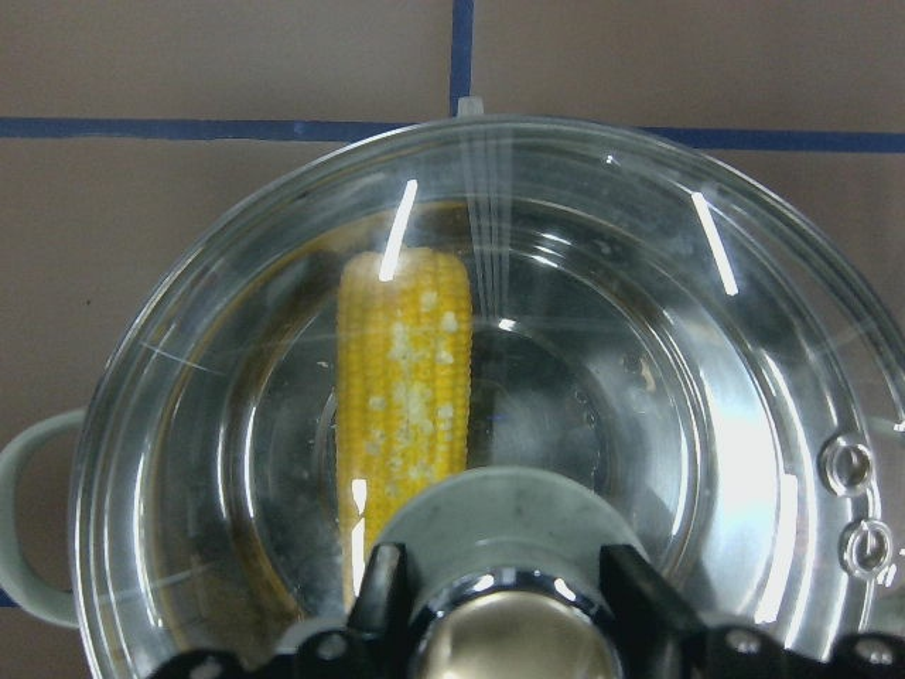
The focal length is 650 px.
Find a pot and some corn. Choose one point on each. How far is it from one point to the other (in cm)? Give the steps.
Pot: at (608, 378), depth ≈ 26.0 cm
Corn: at (403, 326), depth ≈ 22.3 cm
Gap in the image plane ≈ 8.1 cm
Depth gap = 26.0 - 22.3 = 3.7 cm
Straight-line distance = √(gap in the image plane² + depth gap²) = √(8.1² + 3.7²) = 8.9 cm
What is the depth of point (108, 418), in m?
0.184
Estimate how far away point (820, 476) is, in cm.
20.7
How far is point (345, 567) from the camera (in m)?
0.240
